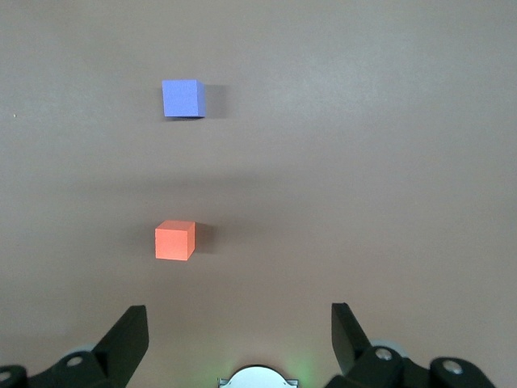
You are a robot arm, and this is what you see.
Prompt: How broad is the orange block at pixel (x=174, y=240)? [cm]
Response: I'd put it at 7.3cm.

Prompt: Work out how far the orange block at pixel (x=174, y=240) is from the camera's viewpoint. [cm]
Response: Roughly 59.5cm from the viewpoint.

